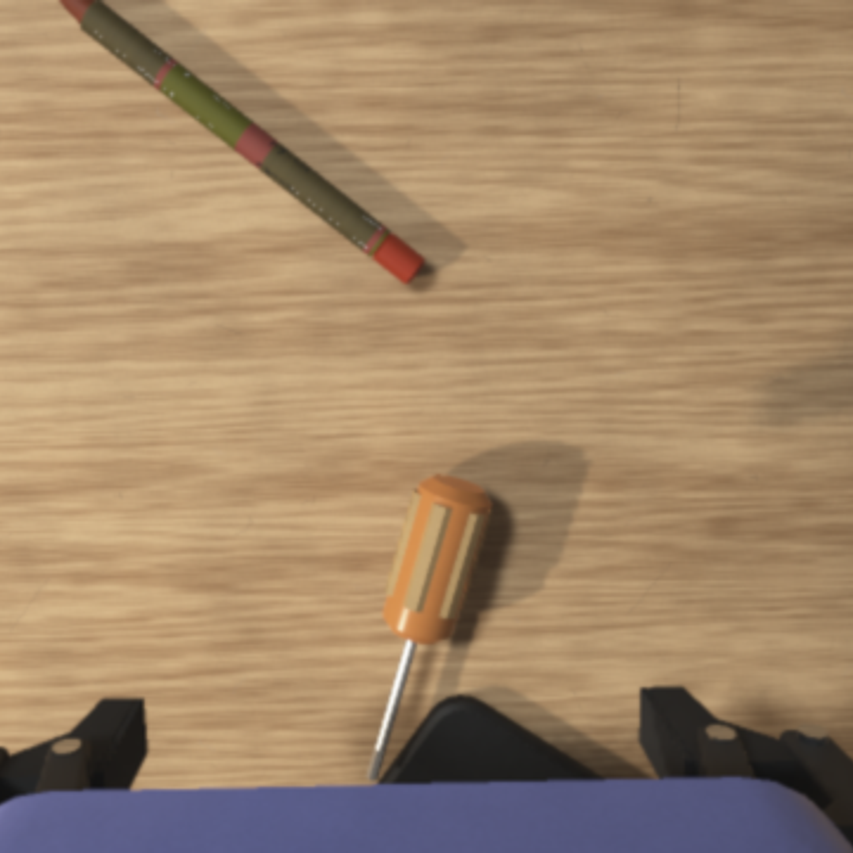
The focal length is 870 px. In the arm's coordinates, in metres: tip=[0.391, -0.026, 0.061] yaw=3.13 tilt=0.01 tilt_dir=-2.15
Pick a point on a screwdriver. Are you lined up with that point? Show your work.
Screwdriver: at (430, 576)
Going straight down, the gripper lands at: (388, 577)
Gap right in the image ≈ 0.012 m
Gap up in the image ≈ 0.004 m
Image right, in the arm's axes = (cos(yaw), sin(yaw)) = (cos(3.13), sin(3.13)) = (-1.000, 0.012)
Image up, in the arm's axes = (-sin(yaw), cos(yaw)) = (-0.012, -1.000)
Move = gap right × image right + gap up × image up = 0.012 × (-1.000, 0.012) + 0.004 × (-0.012, -1.000) = (-0.012, -0.004) m
Goal = tip + move = (0.391, -0.026) + (-0.012, -0.004) = (0.379, -0.030) m
Distance to move = √((-0.012)² + (-0.004)²) = 0.013 m
Lined up (within 0.02 m)? 0.013 < 0.02, so yes
